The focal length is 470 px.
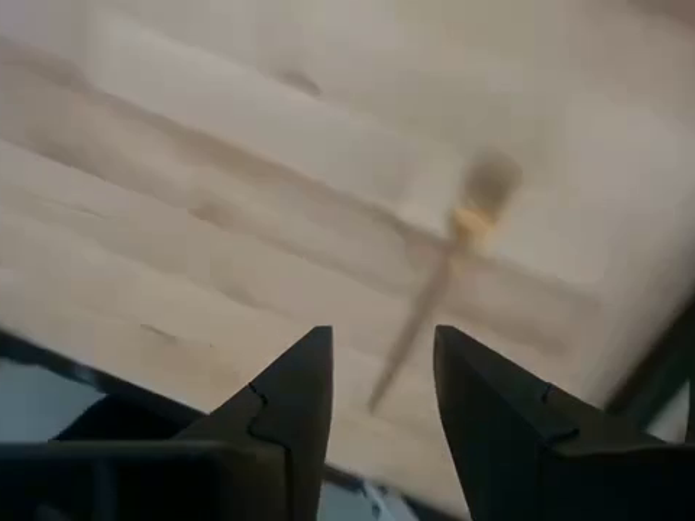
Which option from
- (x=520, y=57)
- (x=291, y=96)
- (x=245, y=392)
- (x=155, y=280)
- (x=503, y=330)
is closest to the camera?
(x=245, y=392)

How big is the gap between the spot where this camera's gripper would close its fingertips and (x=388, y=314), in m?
0.18

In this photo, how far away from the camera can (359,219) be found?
0.26m

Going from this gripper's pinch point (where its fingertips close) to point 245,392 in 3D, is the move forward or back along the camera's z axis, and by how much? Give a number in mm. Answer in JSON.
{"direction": "back", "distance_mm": 37}

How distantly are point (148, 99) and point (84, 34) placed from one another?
0.05 m

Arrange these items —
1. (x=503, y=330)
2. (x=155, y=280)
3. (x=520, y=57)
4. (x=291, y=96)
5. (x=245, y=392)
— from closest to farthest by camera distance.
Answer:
1. (x=245, y=392)
2. (x=520, y=57)
3. (x=291, y=96)
4. (x=503, y=330)
5. (x=155, y=280)

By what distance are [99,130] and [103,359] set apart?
0.548 feet

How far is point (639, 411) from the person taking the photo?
0.27 meters

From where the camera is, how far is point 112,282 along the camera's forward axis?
314mm

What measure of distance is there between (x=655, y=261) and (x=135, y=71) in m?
0.29

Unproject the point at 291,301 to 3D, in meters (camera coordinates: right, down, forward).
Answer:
(-0.035, 0.026, 0.293)

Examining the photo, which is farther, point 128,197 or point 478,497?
point 128,197

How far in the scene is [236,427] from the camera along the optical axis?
6.1 cm

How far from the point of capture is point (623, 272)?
0.25 metres

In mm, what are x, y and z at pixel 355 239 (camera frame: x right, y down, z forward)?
(4, -12, 269)

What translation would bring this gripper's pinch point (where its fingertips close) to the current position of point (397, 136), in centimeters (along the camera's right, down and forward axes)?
(1.6, -8.3, 13.5)

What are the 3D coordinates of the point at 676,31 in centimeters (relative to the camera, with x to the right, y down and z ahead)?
(14.3, -9.9, 20.5)

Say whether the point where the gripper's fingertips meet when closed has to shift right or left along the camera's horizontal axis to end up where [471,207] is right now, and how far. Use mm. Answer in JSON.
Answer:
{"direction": "right", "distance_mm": 55}

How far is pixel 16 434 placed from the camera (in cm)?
34.7

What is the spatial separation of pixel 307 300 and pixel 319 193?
6.8 centimetres

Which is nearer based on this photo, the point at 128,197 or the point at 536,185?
the point at 536,185

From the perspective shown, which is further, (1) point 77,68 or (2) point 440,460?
(2) point 440,460

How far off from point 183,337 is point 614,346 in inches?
10.57

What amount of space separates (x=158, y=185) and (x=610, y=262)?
0.26 m

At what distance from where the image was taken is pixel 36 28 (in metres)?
0.26

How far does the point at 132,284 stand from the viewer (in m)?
0.31

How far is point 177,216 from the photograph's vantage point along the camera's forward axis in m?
0.28
